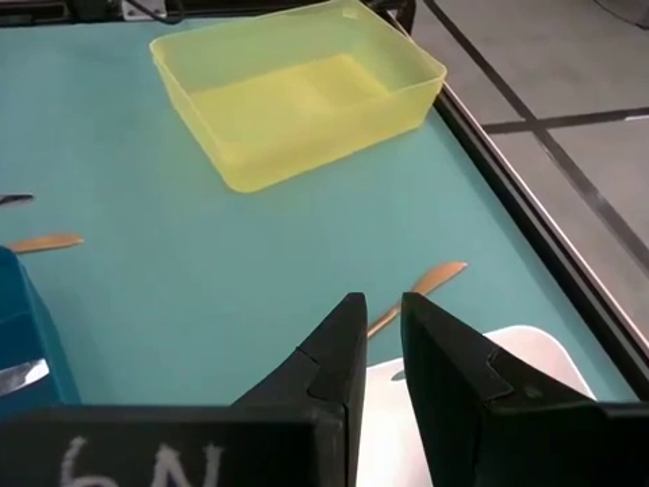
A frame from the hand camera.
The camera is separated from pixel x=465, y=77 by 210.2 cm.
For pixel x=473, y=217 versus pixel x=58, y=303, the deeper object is pixel x=473, y=217.
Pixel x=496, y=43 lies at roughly 231.6 cm from the camera.
